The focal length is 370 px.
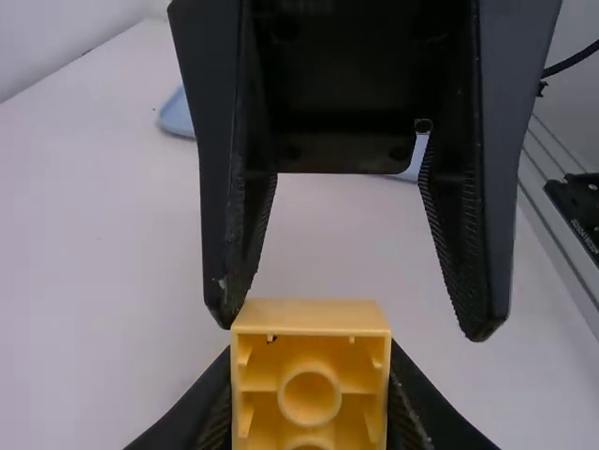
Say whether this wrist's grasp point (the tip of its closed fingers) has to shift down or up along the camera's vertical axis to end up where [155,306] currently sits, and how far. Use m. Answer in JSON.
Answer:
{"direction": "down", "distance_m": 0.025}

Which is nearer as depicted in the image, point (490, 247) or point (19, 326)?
point (490, 247)

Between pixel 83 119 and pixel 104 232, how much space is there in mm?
211

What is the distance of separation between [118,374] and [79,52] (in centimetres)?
58.7

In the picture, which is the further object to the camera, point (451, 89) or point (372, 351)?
point (451, 89)

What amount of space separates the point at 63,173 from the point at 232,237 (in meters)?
0.377

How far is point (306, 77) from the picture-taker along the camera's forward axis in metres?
0.112

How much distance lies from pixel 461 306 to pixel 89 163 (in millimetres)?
417

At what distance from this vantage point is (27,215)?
1.054ft

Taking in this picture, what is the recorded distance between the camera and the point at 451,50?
94 millimetres

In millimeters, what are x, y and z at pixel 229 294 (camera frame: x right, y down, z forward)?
(-16, 14, 76)

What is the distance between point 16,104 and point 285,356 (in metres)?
0.544

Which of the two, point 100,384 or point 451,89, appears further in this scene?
point 100,384

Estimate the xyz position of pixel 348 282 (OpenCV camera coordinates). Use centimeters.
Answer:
(3.7, 4.9, 33.5)

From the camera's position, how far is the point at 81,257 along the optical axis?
299 mm

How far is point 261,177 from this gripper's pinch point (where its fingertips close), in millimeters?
57

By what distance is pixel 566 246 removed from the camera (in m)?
0.401

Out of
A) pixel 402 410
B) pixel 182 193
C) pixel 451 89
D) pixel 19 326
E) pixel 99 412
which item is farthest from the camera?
pixel 182 193

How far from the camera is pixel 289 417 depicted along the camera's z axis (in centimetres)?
7.2

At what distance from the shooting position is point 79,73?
0.537 metres

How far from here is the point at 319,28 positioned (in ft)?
0.325

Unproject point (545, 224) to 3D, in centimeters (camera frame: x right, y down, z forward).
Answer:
(28.9, -0.5, 44.0)

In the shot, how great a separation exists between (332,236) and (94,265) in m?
0.216

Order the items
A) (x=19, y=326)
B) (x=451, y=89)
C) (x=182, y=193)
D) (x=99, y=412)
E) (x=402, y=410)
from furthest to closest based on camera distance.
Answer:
(x=182, y=193) > (x=19, y=326) > (x=99, y=412) > (x=451, y=89) > (x=402, y=410)

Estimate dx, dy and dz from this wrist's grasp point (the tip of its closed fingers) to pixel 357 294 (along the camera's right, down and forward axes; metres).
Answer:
(0.044, 0.024, 0.231)

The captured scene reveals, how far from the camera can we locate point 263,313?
0.259ft

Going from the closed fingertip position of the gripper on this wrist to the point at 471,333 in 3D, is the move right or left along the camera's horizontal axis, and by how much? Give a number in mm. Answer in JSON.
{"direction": "right", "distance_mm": 35}
